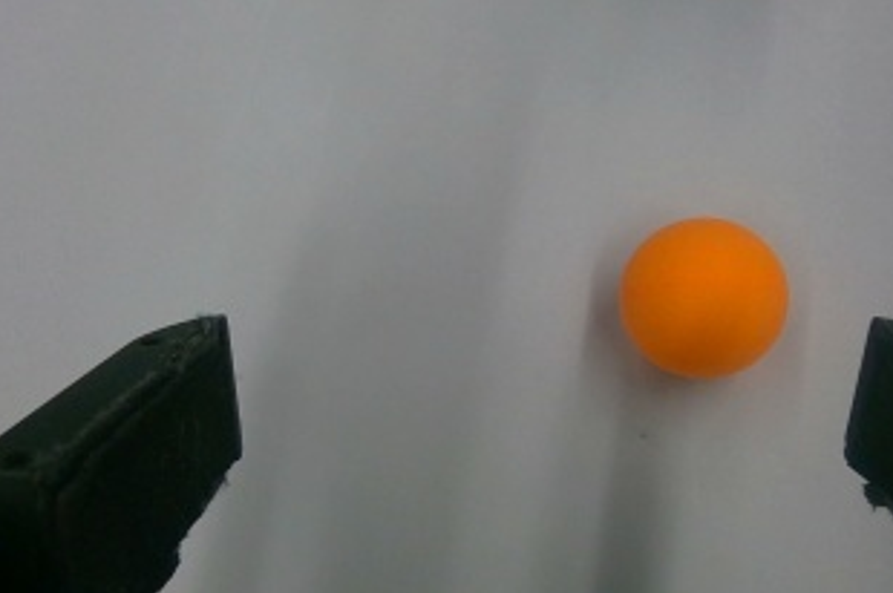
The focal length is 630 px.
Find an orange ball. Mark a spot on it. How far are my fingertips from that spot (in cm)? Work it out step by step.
Where the fingertips would meet: at (540, 338), depth ≈ 11.4 cm
Orange ball: at (704, 297), depth ≈ 14.4 cm
Forward = object depth − fingertip depth = 14.4 − 11.4 = 3.0 cm
Right of the fingertips ≈ 4.0 cm
Down from the fingertips ≈ -0.7 cm
Straight-line distance = √(forward² + right² + down²) = √(3.0² + 4.0² + (-0.7)²) = 5.0 cm
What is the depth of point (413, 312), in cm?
19.8
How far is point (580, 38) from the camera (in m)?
0.208
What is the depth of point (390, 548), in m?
0.182
